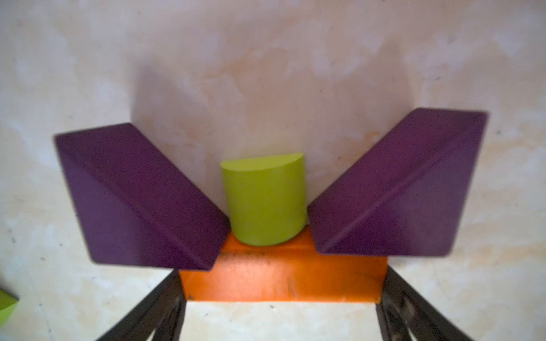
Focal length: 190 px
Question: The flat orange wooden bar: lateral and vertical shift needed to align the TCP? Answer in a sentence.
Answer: For a straight-on approach to the flat orange wooden bar, shift the end effector 3 mm to the right and 15 mm up.

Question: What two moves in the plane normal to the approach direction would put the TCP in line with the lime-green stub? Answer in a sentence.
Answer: For the TCP to aim directly at the lime-green stub, the required in-plane correction is 4 mm to the left and 48 mm up.

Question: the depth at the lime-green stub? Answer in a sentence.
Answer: Along the camera's viewing axis, the lime-green stub is 68 mm out.

